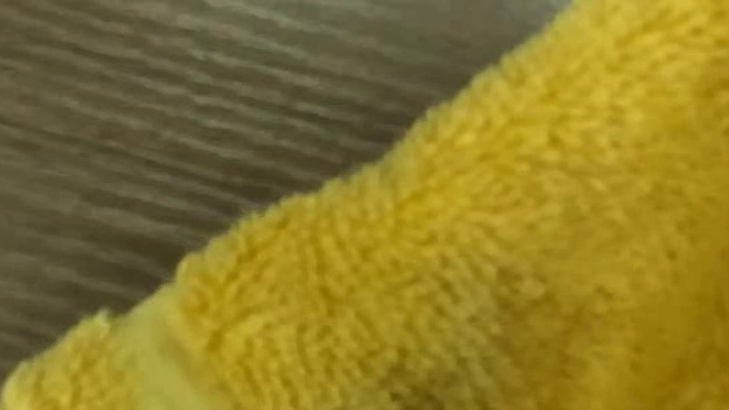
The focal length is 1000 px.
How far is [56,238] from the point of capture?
0.484 feet

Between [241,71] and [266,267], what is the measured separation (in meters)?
0.031

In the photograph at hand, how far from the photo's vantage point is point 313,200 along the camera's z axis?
4.90 inches

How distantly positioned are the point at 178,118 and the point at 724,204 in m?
0.075

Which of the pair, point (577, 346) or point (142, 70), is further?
point (142, 70)

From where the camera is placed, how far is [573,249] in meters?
0.120

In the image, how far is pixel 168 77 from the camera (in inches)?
5.69

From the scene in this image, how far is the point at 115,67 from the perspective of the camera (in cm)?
14.6

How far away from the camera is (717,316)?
0.114 metres

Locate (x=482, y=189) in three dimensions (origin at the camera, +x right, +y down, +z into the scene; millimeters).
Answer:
(14, -2, 121)

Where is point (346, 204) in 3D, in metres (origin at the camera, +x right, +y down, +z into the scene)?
(-0.002, 0.000, 0.125)

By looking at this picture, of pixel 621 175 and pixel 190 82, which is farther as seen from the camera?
pixel 190 82

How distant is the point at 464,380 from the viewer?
0.406ft

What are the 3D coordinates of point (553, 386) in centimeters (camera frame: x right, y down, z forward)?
(2.3, 2.3, 12.2)

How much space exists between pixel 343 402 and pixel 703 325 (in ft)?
0.147

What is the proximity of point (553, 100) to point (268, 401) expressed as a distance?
0.166ft

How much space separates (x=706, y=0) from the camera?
11.7 cm

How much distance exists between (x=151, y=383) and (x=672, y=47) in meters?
0.075

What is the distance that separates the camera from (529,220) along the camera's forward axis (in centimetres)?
12.0

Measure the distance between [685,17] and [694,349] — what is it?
4.0 centimetres

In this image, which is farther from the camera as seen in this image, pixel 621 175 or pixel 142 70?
pixel 142 70
